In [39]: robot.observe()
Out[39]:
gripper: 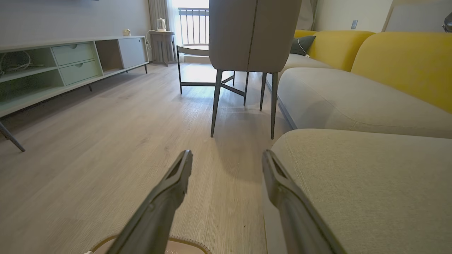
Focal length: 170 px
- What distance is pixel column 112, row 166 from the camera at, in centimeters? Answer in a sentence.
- That's 85.0 cm.
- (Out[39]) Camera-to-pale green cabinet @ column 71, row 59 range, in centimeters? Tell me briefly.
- Roughly 141.2 cm.
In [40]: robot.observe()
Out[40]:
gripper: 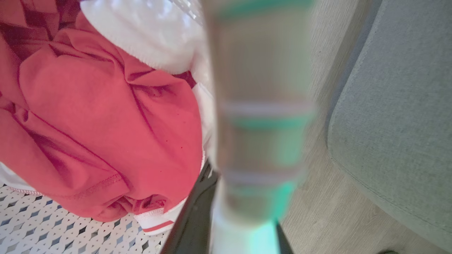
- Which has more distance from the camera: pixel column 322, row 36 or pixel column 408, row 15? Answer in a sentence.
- Pixel column 322, row 36 lies farther out.
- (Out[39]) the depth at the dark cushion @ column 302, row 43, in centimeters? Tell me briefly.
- Close to 236.6 cm.
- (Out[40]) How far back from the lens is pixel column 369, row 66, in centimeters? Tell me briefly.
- About 23.5 cm from the camera.
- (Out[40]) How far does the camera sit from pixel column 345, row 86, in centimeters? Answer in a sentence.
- That's 26.4 cm.
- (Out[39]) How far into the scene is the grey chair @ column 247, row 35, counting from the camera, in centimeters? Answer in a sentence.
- I'd estimate 81.3 cm.
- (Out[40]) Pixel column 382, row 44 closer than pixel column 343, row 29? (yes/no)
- Yes.
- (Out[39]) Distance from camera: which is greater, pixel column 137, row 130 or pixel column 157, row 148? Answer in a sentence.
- That's pixel column 137, row 130.
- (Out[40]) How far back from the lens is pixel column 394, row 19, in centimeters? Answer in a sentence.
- That's 21.9 cm.
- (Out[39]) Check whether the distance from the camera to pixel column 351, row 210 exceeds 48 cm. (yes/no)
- No.
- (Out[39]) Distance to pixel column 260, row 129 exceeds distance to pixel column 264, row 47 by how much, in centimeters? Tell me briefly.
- 37.4 cm behind.
